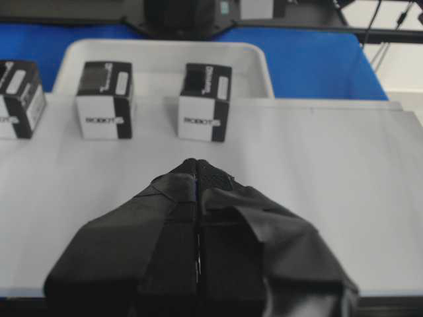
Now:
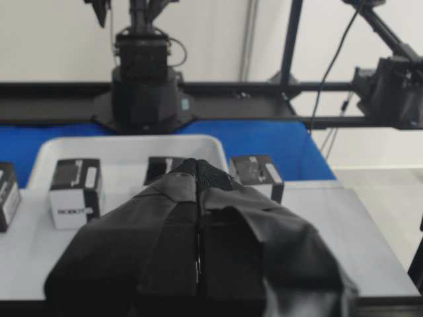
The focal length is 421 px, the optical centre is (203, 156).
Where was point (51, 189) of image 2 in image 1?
[78, 94]
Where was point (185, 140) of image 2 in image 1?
[224, 48]
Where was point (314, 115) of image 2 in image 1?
[370, 27]
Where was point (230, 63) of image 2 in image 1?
out of view
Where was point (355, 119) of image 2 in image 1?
[414, 34]
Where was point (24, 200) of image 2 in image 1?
[50, 105]
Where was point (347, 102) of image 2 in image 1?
[405, 13]
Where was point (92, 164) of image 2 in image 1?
[123, 69]
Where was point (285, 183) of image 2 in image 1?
[337, 101]
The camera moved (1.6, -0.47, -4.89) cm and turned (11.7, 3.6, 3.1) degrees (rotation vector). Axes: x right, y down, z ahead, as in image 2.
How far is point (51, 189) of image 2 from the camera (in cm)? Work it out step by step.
Match in image 1: (78, 94)
Lens distortion: small
Without the rotation = (78, 94) rotated by (-11.7, -3.6, -3.1) degrees = (49, 188)
Shift in x = 49 − 51 = -2 px, too small to triangulate
Depth by eye ≈ 42.9 cm
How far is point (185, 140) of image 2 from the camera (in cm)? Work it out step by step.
Match in image 1: (224, 48)
Lens distortion: small
Without the rotation = (224, 48) rotated by (-11.7, -3.6, -3.1) degrees = (194, 136)
Shift in x = 194 − 185 = 9 px, too small to triangulate
Depth by eye ≈ 70.6 cm
